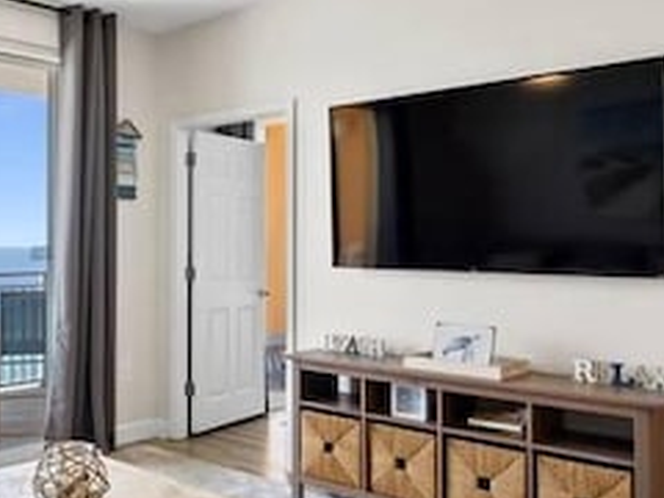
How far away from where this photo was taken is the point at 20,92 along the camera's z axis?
4301mm

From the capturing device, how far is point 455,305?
385 centimetres

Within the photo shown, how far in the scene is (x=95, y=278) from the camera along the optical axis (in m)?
4.21

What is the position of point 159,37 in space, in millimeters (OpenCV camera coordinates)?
(-1151, -1409, 4885)

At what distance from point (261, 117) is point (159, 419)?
2040mm

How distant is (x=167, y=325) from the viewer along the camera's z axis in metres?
4.83

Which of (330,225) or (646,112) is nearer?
(646,112)

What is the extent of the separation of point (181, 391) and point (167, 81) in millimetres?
2023

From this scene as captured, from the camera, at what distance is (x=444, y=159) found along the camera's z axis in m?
3.75

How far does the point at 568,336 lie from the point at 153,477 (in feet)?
6.29

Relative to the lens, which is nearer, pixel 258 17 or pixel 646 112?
pixel 646 112

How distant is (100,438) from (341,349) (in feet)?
4.98

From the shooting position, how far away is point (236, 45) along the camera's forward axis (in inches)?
179

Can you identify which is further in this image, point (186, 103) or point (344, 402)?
point (186, 103)

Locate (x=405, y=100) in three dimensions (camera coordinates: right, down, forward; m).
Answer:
(0.30, -0.70, 3.83)

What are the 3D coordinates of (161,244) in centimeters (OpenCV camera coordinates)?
(-113, -2, 487)

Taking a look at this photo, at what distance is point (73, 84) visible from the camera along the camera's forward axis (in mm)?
4105

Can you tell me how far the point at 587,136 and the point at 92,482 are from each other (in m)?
2.38

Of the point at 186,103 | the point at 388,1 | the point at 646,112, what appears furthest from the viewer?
the point at 186,103

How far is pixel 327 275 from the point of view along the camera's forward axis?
421cm

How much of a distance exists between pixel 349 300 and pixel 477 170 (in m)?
0.94

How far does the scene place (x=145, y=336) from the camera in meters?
4.78

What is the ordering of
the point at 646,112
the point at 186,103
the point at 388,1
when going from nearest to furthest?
1. the point at 646,112
2. the point at 388,1
3. the point at 186,103
